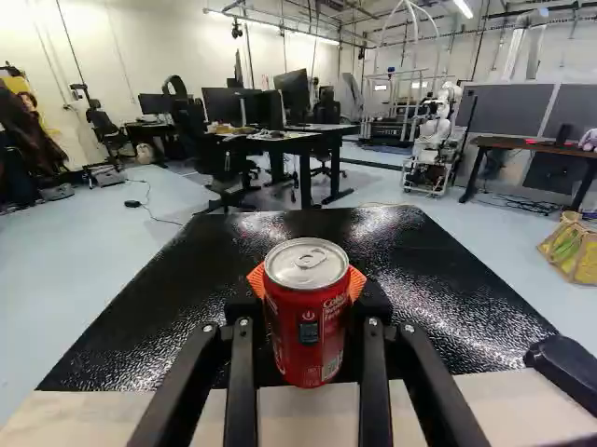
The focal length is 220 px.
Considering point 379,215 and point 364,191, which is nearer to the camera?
point 379,215

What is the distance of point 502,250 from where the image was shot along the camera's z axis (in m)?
1.71

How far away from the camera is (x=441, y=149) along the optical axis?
2543 mm

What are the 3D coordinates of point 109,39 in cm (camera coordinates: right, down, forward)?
(-352.8, -346.2, 375.7)

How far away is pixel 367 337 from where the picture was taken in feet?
0.39

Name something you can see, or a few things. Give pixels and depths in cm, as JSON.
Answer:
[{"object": "red drink can", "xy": [308, 318], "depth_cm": 13.2}]

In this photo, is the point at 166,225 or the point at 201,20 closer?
the point at 166,225

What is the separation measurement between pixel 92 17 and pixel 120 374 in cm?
613.6

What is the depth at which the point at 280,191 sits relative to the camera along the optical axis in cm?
309.3

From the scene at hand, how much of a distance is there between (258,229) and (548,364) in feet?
1.22

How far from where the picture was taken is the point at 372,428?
0.08 metres

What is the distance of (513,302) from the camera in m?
0.24

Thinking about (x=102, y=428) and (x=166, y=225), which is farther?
(x=166, y=225)

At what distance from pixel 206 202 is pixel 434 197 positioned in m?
2.80

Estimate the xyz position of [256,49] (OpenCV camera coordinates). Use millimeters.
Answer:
(-1234, -4446, 5291)

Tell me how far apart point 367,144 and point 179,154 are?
445.5 cm

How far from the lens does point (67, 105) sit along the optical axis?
152.86 inches

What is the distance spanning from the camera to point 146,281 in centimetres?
28.2
